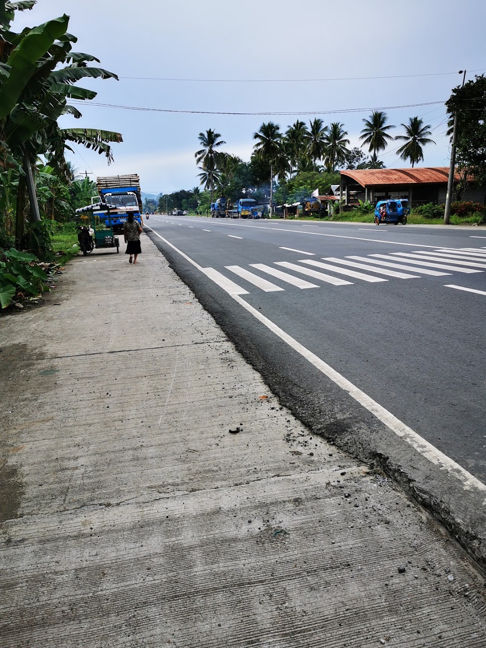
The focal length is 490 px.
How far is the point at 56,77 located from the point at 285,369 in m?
9.83

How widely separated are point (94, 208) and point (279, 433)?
795 inches

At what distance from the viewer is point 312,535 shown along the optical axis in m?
2.78

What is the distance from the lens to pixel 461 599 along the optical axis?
2301 mm

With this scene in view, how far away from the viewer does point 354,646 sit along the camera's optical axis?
2.11 meters

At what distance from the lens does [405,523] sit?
2.84m

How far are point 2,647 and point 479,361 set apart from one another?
4.81 metres

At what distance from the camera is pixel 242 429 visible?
4.07 meters

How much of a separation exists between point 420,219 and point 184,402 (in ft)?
116

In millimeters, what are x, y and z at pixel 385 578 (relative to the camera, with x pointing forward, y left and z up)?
(2451, -715, -1273)

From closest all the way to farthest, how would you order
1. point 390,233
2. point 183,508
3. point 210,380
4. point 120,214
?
point 183,508, point 210,380, point 390,233, point 120,214

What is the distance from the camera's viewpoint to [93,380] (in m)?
5.38

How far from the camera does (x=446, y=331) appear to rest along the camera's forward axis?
638 centimetres

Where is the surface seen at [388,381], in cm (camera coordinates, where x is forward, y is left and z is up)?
(483, -143, -57)

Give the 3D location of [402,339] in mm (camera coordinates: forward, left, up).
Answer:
(6152, -1998, -201)

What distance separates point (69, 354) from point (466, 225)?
29564 mm

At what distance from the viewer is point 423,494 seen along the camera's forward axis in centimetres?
306

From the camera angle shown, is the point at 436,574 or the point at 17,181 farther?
the point at 17,181

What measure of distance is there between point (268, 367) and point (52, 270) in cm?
1063

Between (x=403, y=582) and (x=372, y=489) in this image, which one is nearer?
(x=403, y=582)

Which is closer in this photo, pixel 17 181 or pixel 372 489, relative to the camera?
pixel 372 489

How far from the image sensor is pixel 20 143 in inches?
427

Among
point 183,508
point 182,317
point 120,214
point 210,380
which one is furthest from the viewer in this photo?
point 120,214
